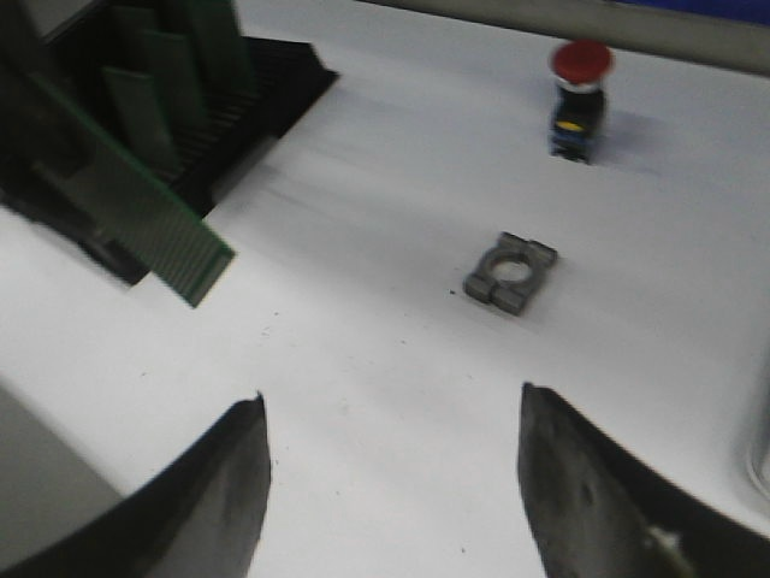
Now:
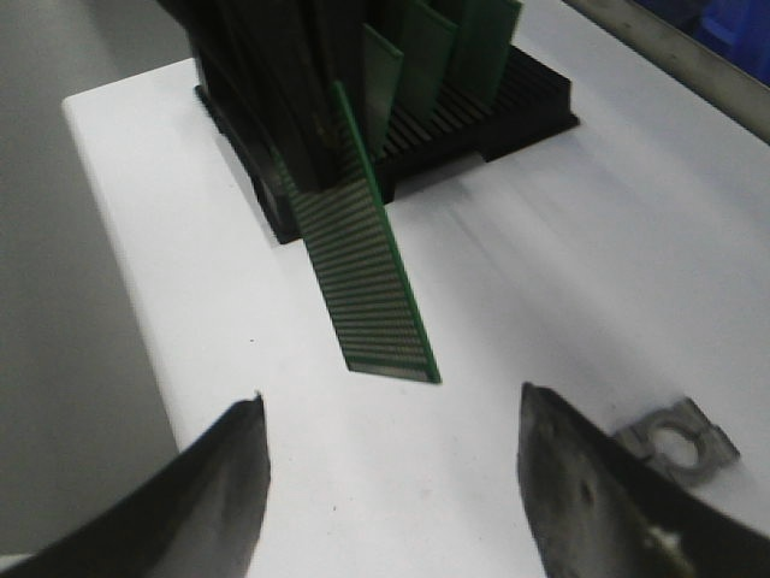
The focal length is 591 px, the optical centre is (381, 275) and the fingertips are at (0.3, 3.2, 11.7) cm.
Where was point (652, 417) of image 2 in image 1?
[485, 259]
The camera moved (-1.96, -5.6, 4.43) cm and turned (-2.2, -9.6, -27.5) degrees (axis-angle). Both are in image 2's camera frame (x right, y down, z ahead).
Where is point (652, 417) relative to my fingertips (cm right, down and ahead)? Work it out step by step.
Match in image 1: (485, 259)
Lens distortion: small
With the camera's turn undone = (485, 259) rotated by (2.2, 9.6, 27.5) degrees = (588, 312)
Disparity in y = 312 - 417 = -105 px
Pixels from centre = 312 - 275 = 37 px
Depth = (focal length * move down - pixels from centre * move ahead) / disparity = (591 * (-5.6) - 37 * 4.43) / (-105) = (-3309.6 - 163.91) / (-105) = -3473.51 / (-105) = 33.1 cm
Right of the camera ~ 15.0 cm
Down from the camera ~ 7.8 cm
Offset = (right, down, depth) - fingertips = (15.0, 7.8, 33.1) - (0.3, 3.2, 11.7) = (14.7, 4.6, 21.4) cm
Is that point where the fingertips would close? no
